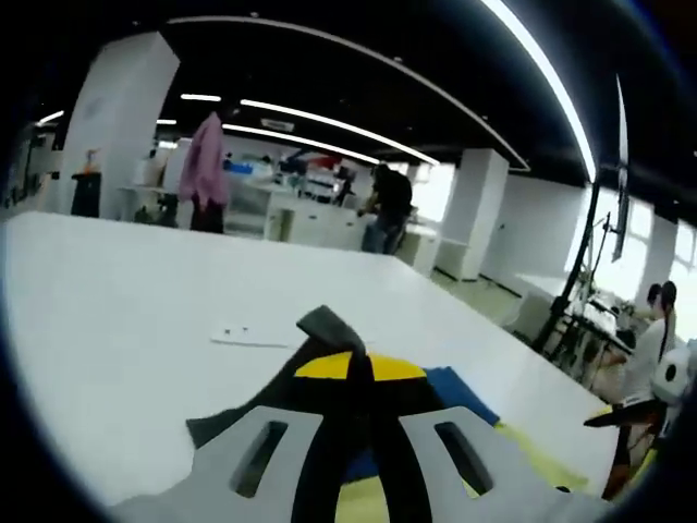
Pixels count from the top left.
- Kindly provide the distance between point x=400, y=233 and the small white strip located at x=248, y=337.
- About 217 cm
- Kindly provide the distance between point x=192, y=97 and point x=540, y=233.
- About 750 cm
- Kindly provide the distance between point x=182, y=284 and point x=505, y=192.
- About 526 cm
